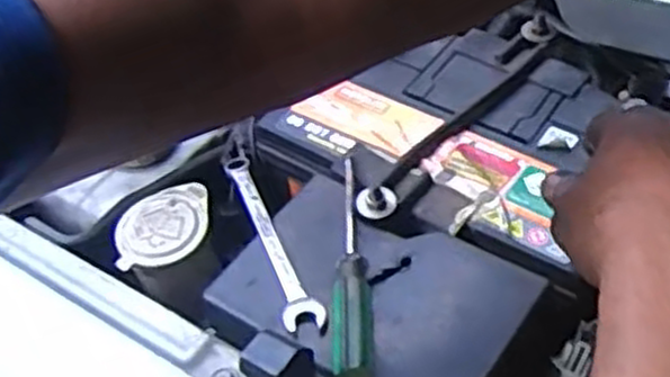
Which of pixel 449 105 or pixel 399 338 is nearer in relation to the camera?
pixel 399 338

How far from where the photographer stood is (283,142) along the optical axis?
600 millimetres

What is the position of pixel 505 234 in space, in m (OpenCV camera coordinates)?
(0.105, 0.028, 0.521)

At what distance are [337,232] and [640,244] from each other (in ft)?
0.798

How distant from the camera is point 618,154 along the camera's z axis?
0.346m

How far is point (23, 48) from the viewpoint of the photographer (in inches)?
9.52

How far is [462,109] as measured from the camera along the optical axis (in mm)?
586

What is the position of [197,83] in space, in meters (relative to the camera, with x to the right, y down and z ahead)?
(-0.046, -0.035, 0.285)

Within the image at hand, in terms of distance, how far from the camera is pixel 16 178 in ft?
0.876

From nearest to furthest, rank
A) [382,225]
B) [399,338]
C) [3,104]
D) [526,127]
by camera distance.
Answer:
1. [3,104]
2. [399,338]
3. [382,225]
4. [526,127]

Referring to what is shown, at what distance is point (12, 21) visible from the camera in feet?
0.794

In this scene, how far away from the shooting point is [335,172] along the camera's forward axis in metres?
0.567

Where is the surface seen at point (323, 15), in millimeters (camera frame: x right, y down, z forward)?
(-4, -61, 299)

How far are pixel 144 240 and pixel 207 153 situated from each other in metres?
0.113

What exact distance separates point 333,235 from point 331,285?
3.6 cm

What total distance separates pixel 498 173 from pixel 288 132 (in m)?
0.150

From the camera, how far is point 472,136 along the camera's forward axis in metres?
0.576

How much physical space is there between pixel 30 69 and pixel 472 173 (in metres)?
0.356

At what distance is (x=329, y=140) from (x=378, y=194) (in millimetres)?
72

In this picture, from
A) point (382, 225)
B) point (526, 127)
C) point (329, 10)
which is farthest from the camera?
point (526, 127)

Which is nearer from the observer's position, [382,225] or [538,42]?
[382,225]

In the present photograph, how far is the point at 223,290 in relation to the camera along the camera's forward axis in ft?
1.663

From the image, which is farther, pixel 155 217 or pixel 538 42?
pixel 538 42
